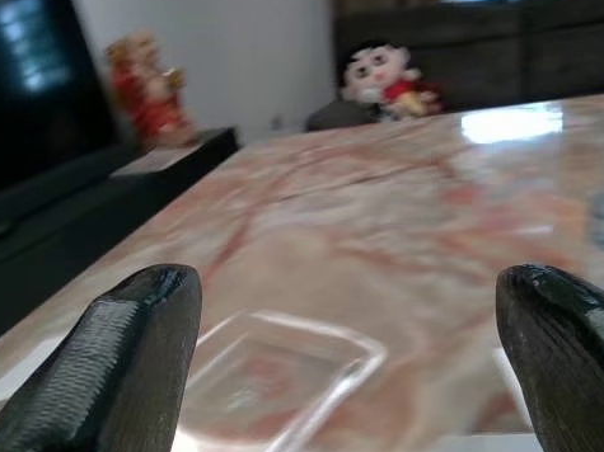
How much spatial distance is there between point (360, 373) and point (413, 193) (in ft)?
0.941

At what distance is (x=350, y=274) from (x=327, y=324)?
0.214 ft

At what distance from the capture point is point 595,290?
78mm

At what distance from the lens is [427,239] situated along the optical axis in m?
0.413

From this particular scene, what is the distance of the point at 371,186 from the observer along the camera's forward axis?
0.571 m

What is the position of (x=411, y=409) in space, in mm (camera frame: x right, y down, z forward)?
(52, 88, 241)

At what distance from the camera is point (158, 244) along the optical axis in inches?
20.38

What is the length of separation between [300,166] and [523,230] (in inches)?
14.43

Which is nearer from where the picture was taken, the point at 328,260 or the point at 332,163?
the point at 328,260

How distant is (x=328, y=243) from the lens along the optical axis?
0.439 metres

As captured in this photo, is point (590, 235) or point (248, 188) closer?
point (590, 235)

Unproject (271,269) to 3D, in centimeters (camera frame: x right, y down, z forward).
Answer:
(-2.4, 3.5, 40.9)

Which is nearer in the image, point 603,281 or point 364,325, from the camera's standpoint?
point 603,281

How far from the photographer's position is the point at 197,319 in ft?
0.342

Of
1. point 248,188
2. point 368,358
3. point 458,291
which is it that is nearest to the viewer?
point 368,358

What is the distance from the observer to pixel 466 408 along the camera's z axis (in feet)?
0.775

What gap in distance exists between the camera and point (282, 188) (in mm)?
624

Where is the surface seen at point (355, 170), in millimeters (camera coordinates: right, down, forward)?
(66, -68, 640)

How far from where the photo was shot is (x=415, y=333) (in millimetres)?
296

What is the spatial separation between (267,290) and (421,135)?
1.534ft

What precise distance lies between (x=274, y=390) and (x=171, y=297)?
0.202 meters

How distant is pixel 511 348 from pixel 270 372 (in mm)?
203

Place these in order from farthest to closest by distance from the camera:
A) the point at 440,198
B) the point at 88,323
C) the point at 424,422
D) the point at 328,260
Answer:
the point at 440,198 → the point at 328,260 → the point at 424,422 → the point at 88,323
